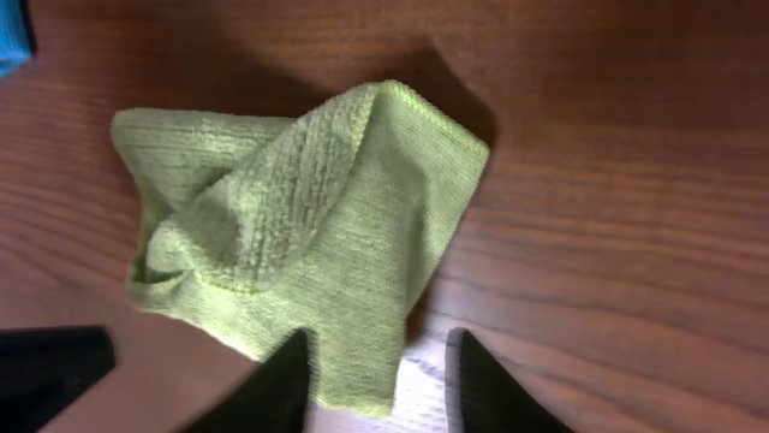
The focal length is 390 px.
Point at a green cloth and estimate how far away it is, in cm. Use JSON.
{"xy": [303, 208], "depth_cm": 14.3}
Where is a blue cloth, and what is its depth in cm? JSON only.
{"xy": [19, 41], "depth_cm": 23.5}
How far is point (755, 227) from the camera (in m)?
0.139
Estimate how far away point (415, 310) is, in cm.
18.9
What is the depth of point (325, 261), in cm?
15.2
